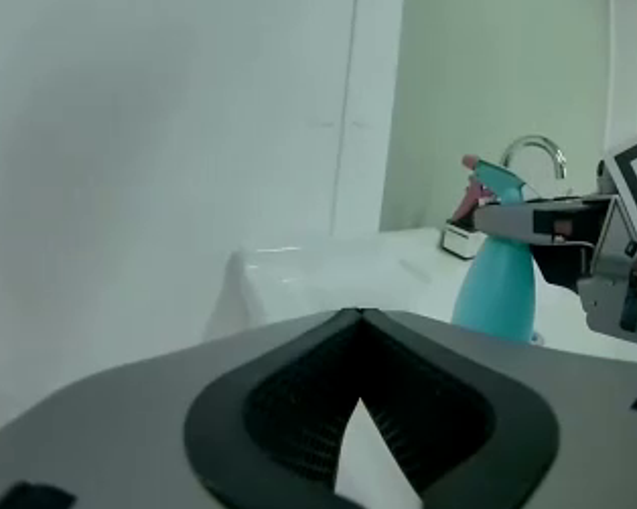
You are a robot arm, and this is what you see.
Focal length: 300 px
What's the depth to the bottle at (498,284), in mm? It's roughly 258 millimeters from the lens.
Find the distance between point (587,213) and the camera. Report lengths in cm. Approximately 17.8 centimeters.
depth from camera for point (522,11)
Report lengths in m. 0.657 meters from the camera.
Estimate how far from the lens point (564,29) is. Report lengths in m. Its depth is about 0.770 meters.
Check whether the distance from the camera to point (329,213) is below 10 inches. no
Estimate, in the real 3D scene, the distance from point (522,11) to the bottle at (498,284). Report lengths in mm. My estimate is 1041 millimeters.
